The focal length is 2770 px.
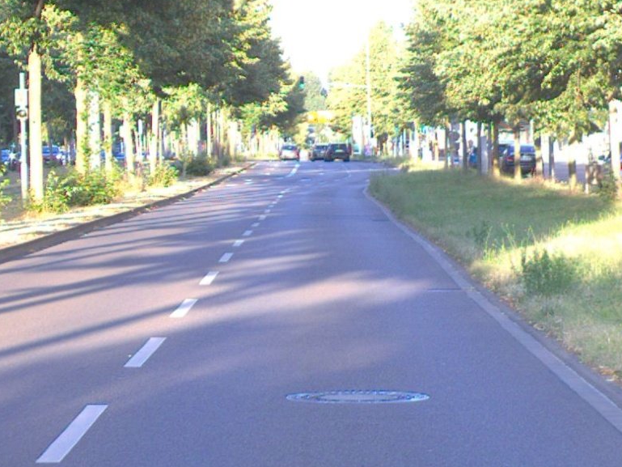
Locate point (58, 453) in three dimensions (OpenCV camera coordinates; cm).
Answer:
(-127, 110, 1398)

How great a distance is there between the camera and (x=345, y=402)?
1668 centimetres

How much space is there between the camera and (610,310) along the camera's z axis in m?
23.3

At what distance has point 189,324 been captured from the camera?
24432 millimetres

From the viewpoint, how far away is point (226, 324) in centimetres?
2454

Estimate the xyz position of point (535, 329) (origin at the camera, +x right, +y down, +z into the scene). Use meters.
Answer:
(1.92, 0.82, 23.73)

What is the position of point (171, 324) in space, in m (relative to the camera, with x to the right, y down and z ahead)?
(-1.23, 0.80, 24.46)

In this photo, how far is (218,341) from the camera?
22.3m

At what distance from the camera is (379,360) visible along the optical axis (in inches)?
794

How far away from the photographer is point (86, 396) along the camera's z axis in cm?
1728

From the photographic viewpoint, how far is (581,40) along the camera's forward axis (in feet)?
187

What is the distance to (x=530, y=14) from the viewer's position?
188ft
